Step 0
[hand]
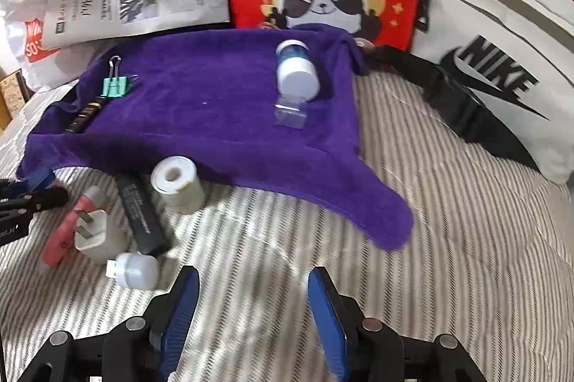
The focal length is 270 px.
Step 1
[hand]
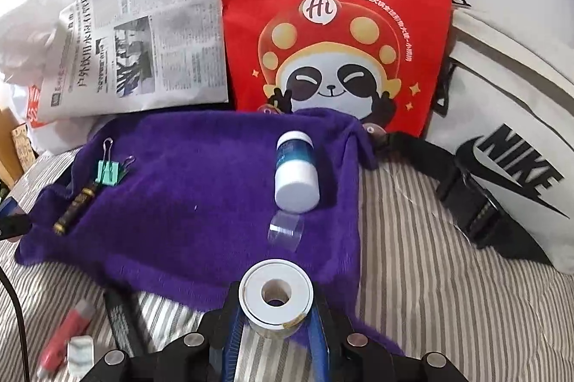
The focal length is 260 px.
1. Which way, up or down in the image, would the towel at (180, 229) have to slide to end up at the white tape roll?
Down.
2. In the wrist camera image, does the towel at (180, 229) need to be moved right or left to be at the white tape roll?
Right.
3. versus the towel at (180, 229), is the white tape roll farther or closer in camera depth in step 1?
Closer.
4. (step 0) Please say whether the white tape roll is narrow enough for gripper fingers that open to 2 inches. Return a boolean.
True
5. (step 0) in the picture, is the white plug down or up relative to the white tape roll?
Down.
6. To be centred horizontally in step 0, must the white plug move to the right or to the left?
Right.
